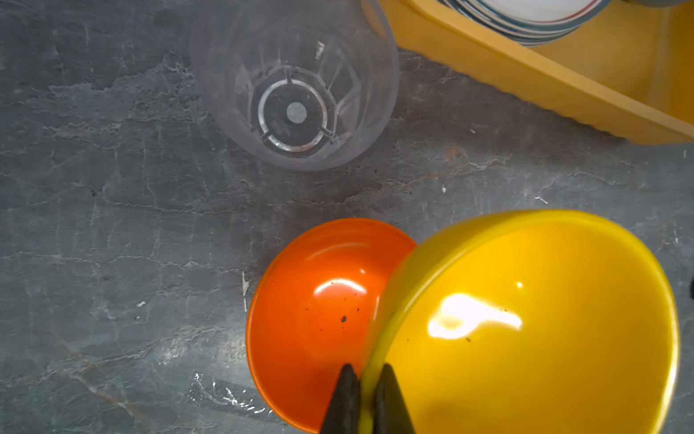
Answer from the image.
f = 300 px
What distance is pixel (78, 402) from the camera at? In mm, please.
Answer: About 192 mm
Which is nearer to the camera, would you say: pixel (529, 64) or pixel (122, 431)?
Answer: Pixel (529, 64)
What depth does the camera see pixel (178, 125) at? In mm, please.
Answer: About 194 mm
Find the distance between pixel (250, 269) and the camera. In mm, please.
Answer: About 209 mm
